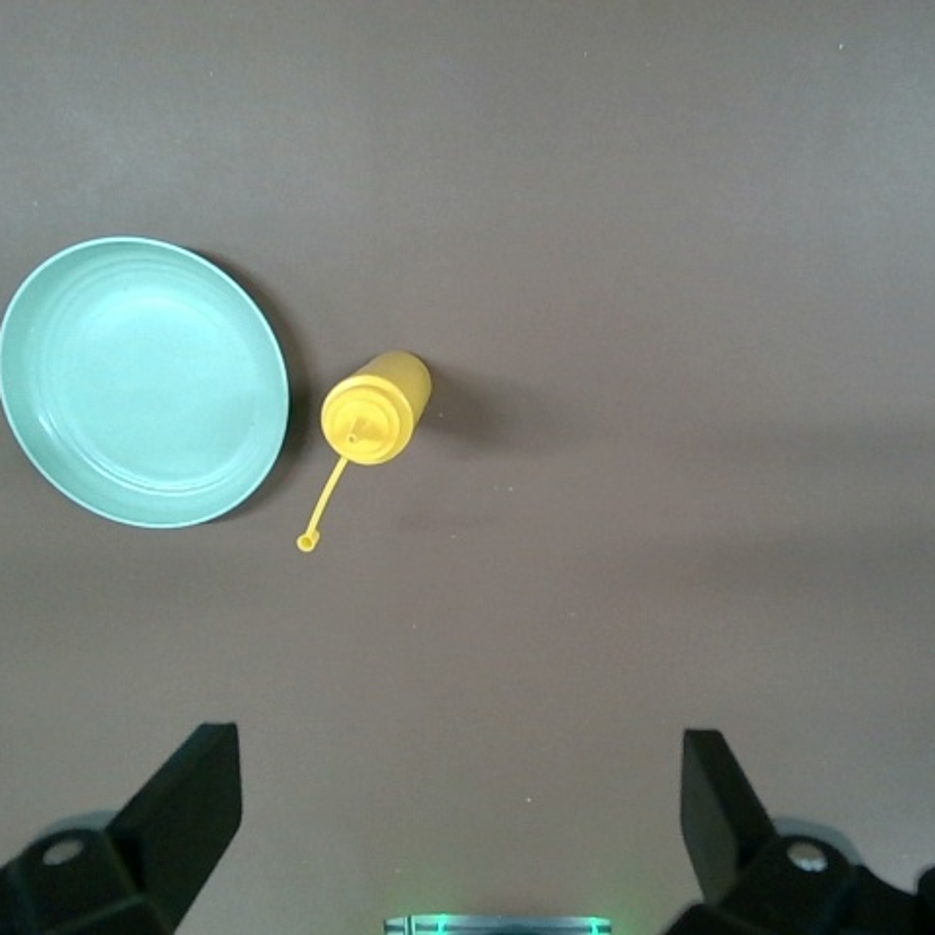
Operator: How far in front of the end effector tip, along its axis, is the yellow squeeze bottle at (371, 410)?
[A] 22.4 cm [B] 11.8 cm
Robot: [A]
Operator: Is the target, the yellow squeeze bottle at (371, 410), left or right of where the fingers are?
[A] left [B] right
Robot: [A]
